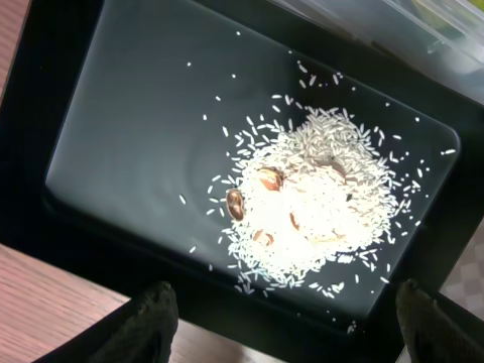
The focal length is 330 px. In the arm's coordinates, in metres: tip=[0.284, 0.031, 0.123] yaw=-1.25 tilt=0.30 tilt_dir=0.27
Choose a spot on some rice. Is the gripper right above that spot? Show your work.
Rice: pixel (307, 206)
Going straight down, the gripper lands at: (280, 203)
Gap right in the image ≈ 0.018 m
Gap up in the image ≈ -0.001 m
Image right, in the arm's axes = (cos(yaw), sin(yaw)) = (cos(-1.25), sin(-1.25)) = (0.315, -0.949)
Image up, in the arm's axes = (-sin(yaw), cos(yaw)) = (0.949, 0.315)
Move = gap right × image right + gap up × image up = 0.018 × (0.315, -0.949) + (-0.001) × (0.949, 0.315) = (0.005, -0.017) m
Target = tip + move = (0.284, 0.031) + (0.005, -0.017) = (0.289, 0.014) m
Length of the move = √(0.005² + (-0.017)²) = 0.018 m
Lined up (within 0.02 m)? 0.018 < 0.02, so yes
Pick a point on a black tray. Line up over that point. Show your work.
Black tray: pixel (20, 151)
Going straight down, the gripper lands at: (280, 203)
Gap right in the image ≈ -0.159 m
Gap up in the image ≈ 0.033 m
Image right, in the arm's axes = (cos(yaw), sin(yaw)) = (cos(-1.25), sin(-1.25)) = (0.315, -0.949)
Image up, in the arm's axes = (-sin(yaw), cos(yaw)) = (0.949, 0.315)
Move = gap right × image right + gap up × image up = -0.159 × (0.315, -0.949) + 0.033 × (0.949, 0.315) = (-0.019, 0.161) m
Target = tip + move = (0.284, 0.031) + (-0.019, 0.161) = (0.265, 0.192) m
Length of the move = √((-0.019)² + 0.161²) = 0.162 m
Lined up before moving (within 0.02 m)? 0.162 ≥ 0.02, so no
